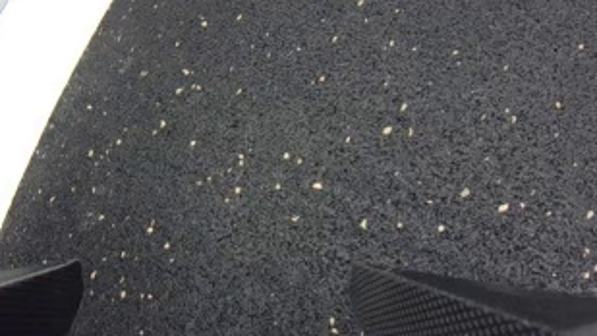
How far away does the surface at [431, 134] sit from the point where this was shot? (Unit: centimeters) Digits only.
27.5
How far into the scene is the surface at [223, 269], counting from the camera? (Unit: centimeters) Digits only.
29.7
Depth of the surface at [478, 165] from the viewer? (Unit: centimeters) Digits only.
25.9
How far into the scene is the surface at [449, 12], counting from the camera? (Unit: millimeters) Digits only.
296
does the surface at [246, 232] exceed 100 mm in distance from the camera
Yep
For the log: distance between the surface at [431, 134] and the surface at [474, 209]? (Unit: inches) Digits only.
2.2
